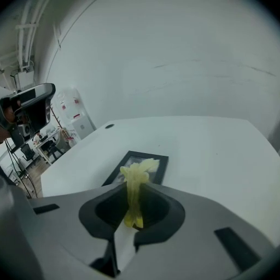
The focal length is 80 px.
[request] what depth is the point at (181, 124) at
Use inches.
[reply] ~13.1 in
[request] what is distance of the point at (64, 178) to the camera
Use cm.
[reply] ~21.9 cm
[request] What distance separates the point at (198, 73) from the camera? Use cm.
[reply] ~41.3 cm
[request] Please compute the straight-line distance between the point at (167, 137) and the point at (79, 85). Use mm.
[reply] ~1298 mm
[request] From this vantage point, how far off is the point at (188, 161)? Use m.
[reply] ~0.183 m
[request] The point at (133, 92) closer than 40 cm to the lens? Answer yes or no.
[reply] no
